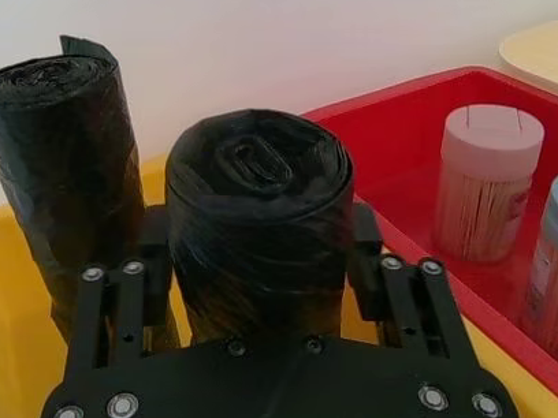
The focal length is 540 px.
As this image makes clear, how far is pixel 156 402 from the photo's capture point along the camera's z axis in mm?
114

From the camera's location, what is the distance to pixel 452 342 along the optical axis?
0.458 ft

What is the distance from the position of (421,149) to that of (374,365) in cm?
34.3

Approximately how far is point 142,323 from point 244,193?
4.6 centimetres

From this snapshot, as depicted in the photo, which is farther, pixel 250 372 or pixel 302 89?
pixel 302 89

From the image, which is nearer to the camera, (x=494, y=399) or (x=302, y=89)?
(x=494, y=399)

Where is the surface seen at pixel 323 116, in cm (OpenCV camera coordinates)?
(3.2, -6.7, 39.0)

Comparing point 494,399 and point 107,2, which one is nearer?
point 494,399

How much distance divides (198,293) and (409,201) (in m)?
0.29

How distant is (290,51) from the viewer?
41.0 centimetres

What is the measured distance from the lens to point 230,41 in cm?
38.1

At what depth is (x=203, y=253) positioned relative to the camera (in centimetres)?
13.8

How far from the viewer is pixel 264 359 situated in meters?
0.12

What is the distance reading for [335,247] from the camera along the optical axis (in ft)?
0.45

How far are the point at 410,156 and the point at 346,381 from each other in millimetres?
342

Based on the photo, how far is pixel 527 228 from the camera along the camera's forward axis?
0.38m

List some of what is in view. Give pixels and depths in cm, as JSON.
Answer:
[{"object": "garbage bag", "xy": [257, 209], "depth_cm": 12.7}]

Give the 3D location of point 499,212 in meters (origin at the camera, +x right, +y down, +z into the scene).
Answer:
(0.132, 0.002, 0.329)
